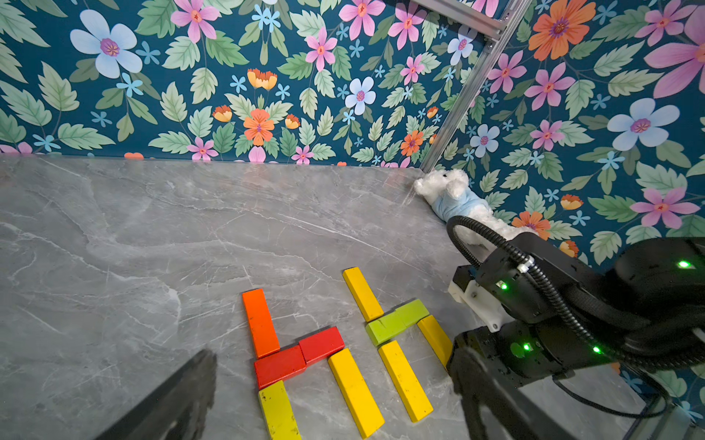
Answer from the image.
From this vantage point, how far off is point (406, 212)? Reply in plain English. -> The estimated depth of point (406, 212) from the camera is 662mm.
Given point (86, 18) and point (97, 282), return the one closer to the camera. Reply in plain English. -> In the comparison between point (86, 18) and point (97, 282), the closer to the camera is point (97, 282).
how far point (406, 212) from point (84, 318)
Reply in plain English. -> A string stretched from point (406, 212) to point (84, 318) would measure 621mm.
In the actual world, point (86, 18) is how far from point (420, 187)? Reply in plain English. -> As the crow flies, point (86, 18) to point (420, 187) is 707mm.
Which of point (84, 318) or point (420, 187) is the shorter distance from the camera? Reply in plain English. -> Between point (84, 318) and point (420, 187), the lens is nearest to point (84, 318).
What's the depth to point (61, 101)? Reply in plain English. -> Point (61, 101) sits 422mm from the camera.
